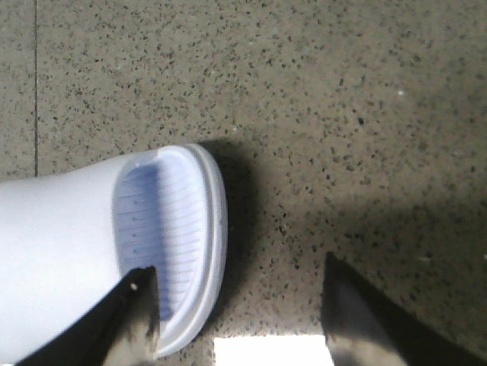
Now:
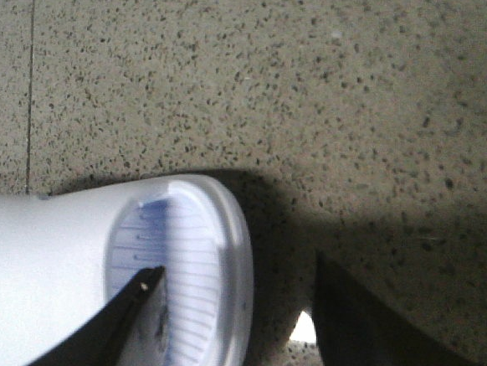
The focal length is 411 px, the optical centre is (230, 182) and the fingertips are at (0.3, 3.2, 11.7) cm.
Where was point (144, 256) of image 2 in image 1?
[141, 216]
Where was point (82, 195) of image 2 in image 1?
[85, 169]
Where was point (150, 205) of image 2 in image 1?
[143, 170]
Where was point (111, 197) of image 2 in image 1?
[111, 164]
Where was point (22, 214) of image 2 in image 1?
[37, 190]
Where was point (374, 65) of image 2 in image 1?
[303, 49]
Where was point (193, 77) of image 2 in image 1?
[172, 77]
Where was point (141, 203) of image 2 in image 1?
[137, 164]
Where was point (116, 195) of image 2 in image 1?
[115, 161]
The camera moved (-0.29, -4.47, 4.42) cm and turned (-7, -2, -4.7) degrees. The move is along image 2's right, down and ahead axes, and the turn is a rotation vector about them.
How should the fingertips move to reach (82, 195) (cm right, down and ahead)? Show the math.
Same point in image 1: (85, 169)
Lens distortion: small
Without the rotation = (85, 169) rotated by (7, 2, 4.7) degrees = (103, 107)
Shift in y = 107 - 195 = -88 px
Pixels from centre = 107 - 182 = -75 px
Depth = (focal length · move down - pixels from centre · move ahead) / shift = (411 · (-4.47) - (-75) · 4.42) / (-88) = (-1837.17 - (-331.5)) / (-88) = -1505.67 / (-88) = 17.1 cm
Right of the camera = (x - centre x) · depth / focal length = (82 - 230) · 17.1 / 411 = -6.2 cm
Down from the camera = (y - centre y) · depth / focal length = (195 - 182) · 17.1 / 411 = 0.5 cm
Offset = (right, down, depth) - fingertips = (-6.2, 0.5, 17.1) - (0.3, 3.2, 11.7) = (-6.5, -2.7, 5.4) cm
Would the fingertips close on that exact spot? no
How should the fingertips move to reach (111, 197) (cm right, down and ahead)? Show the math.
Same point in image 1: (111, 164)
Lens distortion: small
Without the rotation = (111, 164) rotated by (7, 2, 4.7) degrees = (129, 104)
Shift in y = 104 - 197 = -93 px
Pixels from centre = 104 - 182 = -78 px
Depth = (focal length · move down - pixels from centre · move ahead) / shift = (411 · (-4.47) - (-78) · 4.42) / (-93) = (-1837.17 - (-344.76)) / (-93) = -1492.41 / (-93) = 16.0 cm
Right of the camera = (x - centre x) · depth / focal length = (111 - 230) · 16.0 / 411 = -4.6 cm
Down from the camera = (y - centre y) · depth / focal length = (197 - 182) · 16.0 / 411 = 0.6 cm
Offset = (right, down, depth) - fingertips = (-4.6, 0.6, 16.0) - (0.3, 3.2, 11.7) = (-4.9, -2.6, 4.3) cm
Would the fingertips close on that exact spot? no
